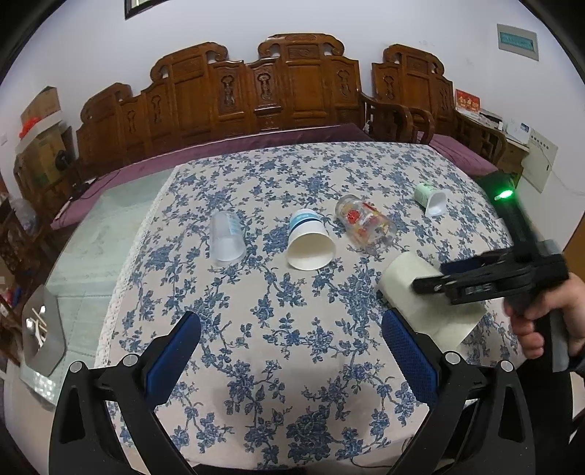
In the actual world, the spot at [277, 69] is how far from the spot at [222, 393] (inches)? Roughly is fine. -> 58 in
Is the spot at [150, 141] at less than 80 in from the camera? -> yes
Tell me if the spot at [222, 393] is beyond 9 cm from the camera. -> yes
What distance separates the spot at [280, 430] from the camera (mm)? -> 186 mm
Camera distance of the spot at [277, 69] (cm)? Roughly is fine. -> 103 cm
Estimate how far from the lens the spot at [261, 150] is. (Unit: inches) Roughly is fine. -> 28 in
